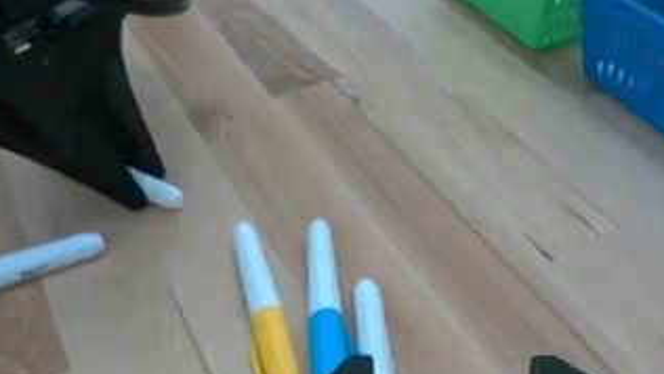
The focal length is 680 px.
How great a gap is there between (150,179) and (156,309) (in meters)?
0.068

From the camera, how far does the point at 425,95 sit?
14.13 inches

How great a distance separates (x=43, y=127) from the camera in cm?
27.8

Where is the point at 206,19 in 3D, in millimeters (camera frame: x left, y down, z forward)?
(73, -98, 428)

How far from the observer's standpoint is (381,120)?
1.134 feet

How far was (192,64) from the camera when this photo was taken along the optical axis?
1.289 ft

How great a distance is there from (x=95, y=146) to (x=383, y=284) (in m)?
0.134

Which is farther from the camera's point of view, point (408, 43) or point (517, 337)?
point (408, 43)

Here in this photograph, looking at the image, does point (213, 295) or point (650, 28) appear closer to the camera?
point (213, 295)

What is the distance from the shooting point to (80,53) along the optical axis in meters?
0.292

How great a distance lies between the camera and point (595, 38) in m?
0.337

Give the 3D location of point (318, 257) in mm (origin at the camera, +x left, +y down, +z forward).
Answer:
(5, 28, 267)

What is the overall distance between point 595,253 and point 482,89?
0.122 m

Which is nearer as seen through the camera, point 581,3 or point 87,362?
point 87,362

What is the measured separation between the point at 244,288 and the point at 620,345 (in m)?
0.141

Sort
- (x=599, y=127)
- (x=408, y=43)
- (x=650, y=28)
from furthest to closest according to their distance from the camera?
(x=408, y=43), (x=599, y=127), (x=650, y=28)

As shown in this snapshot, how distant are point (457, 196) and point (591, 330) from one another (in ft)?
0.282

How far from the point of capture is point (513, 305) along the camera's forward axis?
0.834 feet

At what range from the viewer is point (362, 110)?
35.3 cm

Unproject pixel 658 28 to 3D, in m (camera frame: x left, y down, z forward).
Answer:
(-0.142, -0.069, 0.294)

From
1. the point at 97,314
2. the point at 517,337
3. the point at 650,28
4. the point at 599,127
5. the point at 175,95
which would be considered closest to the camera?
the point at 517,337

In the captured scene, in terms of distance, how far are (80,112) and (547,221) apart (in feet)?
0.658

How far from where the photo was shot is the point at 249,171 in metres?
0.322
